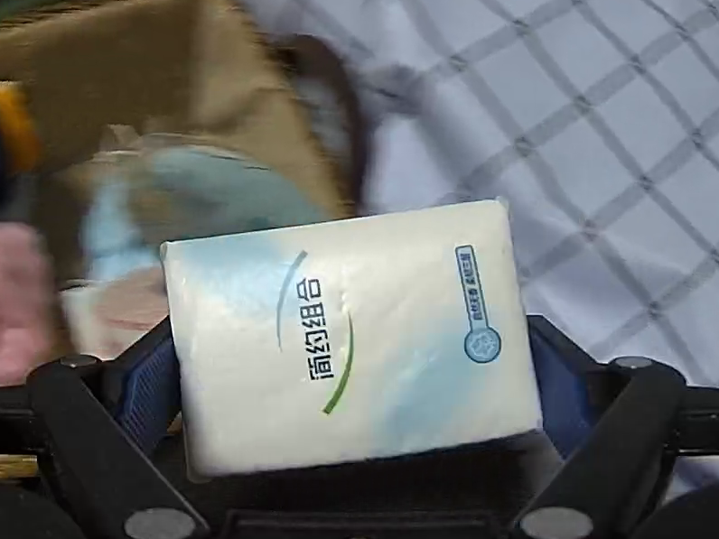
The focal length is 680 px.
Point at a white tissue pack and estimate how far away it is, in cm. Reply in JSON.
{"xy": [357, 338], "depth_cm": 12.3}
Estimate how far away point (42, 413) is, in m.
0.081
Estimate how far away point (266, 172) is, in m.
0.244
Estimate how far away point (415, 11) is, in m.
0.257
